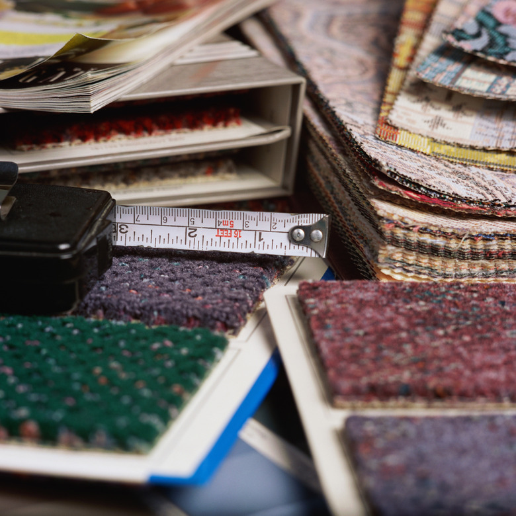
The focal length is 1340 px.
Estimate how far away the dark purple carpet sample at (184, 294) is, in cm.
46.9
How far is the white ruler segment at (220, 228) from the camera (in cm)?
48.5
